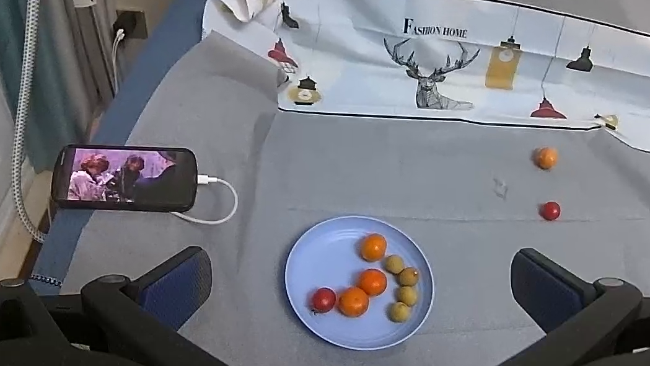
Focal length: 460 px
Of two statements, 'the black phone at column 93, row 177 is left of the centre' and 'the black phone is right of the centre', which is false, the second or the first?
the second
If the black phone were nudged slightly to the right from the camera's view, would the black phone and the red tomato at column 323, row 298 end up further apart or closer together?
closer together
